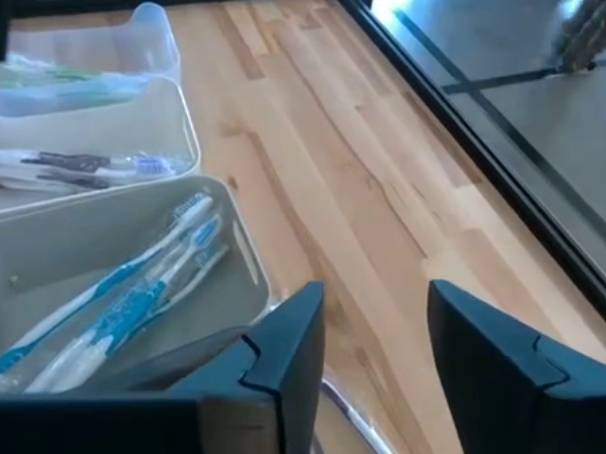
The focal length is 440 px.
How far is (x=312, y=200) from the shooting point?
1.487 feet

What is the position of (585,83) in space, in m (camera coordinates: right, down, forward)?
(1.484, -0.755, 2.170)

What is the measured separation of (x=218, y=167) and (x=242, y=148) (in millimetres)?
38

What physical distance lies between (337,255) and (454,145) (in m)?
0.225

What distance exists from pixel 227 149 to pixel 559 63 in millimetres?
2453

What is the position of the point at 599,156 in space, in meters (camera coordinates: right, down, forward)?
(1.325, -0.316, 1.834)

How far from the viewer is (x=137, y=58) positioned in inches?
22.34

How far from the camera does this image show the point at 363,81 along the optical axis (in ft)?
1.925

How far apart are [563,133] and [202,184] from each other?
205.6 cm

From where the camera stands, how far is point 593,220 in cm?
160.9

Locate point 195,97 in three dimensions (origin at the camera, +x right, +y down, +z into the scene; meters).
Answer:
(-0.127, -0.155, 0.540)

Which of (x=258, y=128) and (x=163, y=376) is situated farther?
(x=258, y=128)

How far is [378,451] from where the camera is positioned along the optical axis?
1.010ft

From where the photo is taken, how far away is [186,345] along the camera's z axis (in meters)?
0.283

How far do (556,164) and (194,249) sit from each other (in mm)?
1880

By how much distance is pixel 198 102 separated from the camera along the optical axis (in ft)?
1.751

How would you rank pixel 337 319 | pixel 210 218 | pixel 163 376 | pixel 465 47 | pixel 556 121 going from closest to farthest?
pixel 163 376 → pixel 210 218 → pixel 337 319 → pixel 556 121 → pixel 465 47

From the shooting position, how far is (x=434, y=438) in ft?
1.048

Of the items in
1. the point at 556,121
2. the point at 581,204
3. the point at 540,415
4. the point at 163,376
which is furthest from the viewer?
the point at 556,121

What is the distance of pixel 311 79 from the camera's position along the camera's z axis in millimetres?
579

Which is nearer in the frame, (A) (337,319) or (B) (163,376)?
(B) (163,376)

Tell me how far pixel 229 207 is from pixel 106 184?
11.8 cm

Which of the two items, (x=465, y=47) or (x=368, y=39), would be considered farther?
(x=465, y=47)
